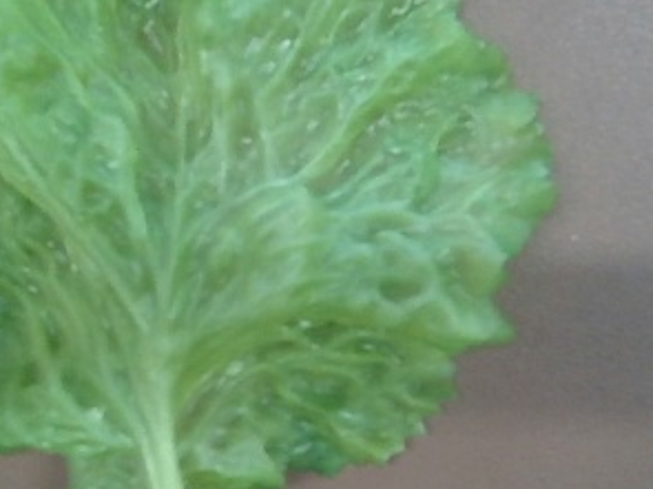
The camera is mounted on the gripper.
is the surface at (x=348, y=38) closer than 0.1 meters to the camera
no

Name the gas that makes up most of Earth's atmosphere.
Nitrogen makes up most of Earth's atmosphere.

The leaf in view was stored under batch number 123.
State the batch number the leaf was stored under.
The leaf was stored under batch number 123.

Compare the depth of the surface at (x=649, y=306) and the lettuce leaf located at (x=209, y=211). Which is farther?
the surface at (x=649, y=306)

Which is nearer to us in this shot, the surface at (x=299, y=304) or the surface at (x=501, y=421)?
the surface at (x=299, y=304)

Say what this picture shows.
The picture shows a close-up of a crinkled green leaf, which looks like lettuce, against a plain brownish surface.

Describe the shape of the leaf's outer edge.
Wavy and jagged

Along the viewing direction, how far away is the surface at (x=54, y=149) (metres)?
0.128 meters

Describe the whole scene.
A large, wrinkled green leaf with pale branching veins fills most of the view, with its thick stem at the bottom. Behind it is a plain brownish-grey surface, visible mainly on the right. The image is slightly blurry.

